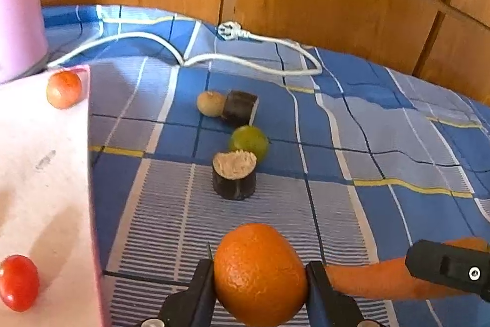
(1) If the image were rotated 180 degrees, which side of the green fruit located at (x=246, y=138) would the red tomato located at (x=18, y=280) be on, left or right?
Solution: right
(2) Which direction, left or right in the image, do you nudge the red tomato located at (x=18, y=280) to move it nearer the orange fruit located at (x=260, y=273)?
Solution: right
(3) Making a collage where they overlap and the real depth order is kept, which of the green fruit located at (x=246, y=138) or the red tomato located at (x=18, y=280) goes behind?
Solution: the green fruit
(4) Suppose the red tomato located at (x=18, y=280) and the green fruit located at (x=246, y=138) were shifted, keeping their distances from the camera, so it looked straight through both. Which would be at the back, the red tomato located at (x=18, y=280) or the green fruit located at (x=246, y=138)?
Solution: the green fruit
